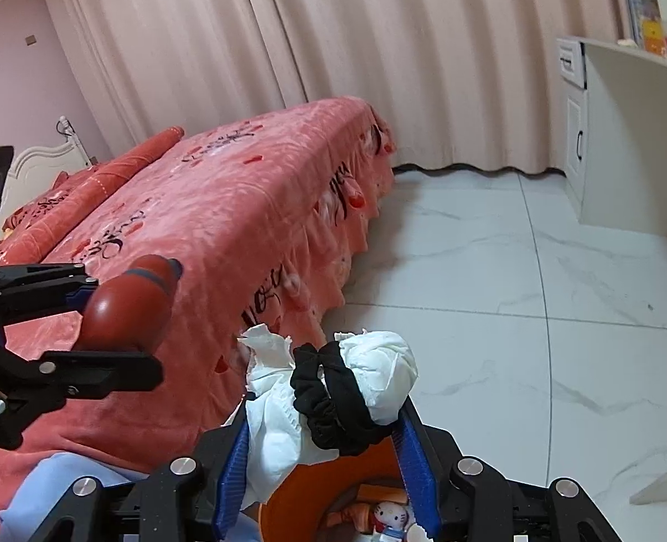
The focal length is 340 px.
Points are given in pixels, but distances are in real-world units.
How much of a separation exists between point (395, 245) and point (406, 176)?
0.622 m

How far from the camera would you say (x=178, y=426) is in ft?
1.389

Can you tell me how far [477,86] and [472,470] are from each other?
5.265 feet

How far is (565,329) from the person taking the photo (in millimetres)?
769

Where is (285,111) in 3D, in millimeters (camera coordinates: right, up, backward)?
(-182, 637, -1238)

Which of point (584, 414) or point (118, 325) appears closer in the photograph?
point (118, 325)

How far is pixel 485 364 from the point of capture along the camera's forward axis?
0.770m

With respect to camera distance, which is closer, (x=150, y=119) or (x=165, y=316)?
(x=165, y=316)

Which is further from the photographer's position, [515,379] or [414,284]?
[414,284]

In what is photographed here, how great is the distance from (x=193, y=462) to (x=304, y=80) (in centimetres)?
166.0

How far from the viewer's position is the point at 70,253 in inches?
31.19

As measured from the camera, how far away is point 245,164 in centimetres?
75.0

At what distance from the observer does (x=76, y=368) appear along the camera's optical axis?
10.2 cm

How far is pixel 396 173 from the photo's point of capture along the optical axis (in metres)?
1.744

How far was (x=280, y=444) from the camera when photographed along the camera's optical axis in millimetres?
91

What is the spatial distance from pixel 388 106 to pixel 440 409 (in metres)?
1.364

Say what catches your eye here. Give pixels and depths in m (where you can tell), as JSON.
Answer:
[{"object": "red toy", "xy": [129, 306], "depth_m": 0.126}, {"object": "red-blanketed bed", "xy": [212, 207], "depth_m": 0.610}, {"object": "black hair tie", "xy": [340, 401]}]

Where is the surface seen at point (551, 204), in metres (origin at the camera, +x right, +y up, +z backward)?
(0.925, 0.315, -1.232)
